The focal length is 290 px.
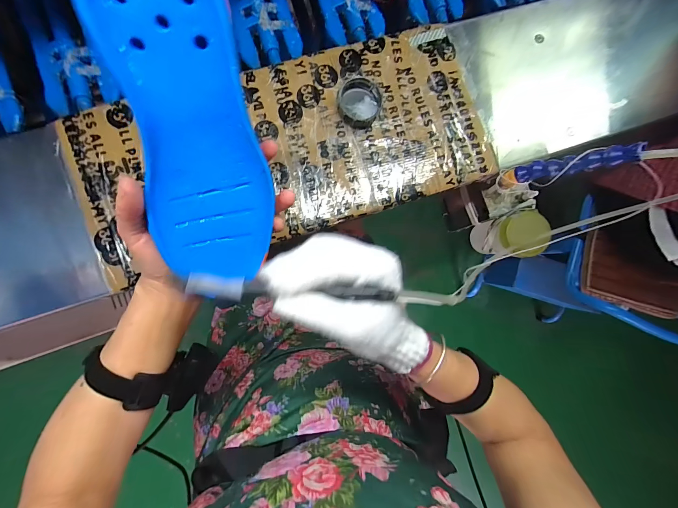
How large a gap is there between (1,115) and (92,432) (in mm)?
467

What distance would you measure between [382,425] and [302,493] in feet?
0.52

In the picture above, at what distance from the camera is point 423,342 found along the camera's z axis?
26.5 centimetres

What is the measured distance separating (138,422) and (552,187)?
4.244ft

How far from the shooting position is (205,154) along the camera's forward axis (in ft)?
0.72

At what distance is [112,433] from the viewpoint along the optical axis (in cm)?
26.8

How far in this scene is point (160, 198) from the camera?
0.22 meters

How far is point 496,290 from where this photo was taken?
1.11 m

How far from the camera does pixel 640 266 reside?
66.8 cm

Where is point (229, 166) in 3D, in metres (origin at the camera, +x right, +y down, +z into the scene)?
(-0.087, -0.069, 0.232)

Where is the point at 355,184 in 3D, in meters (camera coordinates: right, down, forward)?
(0.024, -0.100, 0.419)

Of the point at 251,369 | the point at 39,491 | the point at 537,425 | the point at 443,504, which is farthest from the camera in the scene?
the point at 251,369

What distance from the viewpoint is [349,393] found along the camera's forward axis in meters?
0.35

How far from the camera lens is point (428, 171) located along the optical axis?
431mm

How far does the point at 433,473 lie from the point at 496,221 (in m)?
0.41

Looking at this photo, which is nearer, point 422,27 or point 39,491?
point 39,491

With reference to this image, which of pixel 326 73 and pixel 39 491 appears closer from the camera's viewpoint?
pixel 39 491

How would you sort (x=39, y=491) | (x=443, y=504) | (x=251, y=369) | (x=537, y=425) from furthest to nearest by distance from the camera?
1. (x=251, y=369)
2. (x=537, y=425)
3. (x=39, y=491)
4. (x=443, y=504)

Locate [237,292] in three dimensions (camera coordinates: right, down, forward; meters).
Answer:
(-0.076, 0.028, 0.219)

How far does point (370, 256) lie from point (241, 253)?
0.12 m

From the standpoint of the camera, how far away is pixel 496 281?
1.06 m

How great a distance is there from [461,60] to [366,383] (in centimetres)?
49.2

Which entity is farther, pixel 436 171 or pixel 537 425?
pixel 436 171
